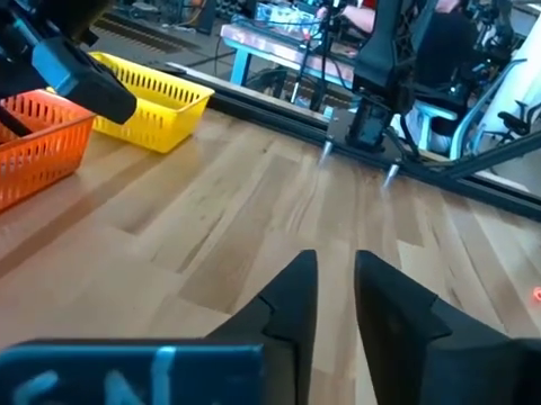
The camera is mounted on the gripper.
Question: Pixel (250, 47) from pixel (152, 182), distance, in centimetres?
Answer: 131.3

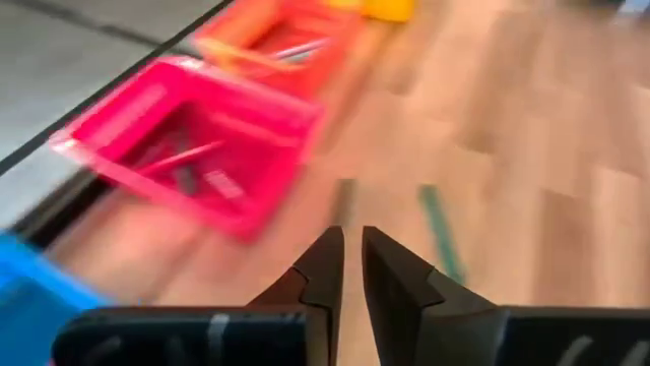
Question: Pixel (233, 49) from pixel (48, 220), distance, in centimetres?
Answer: 19.6

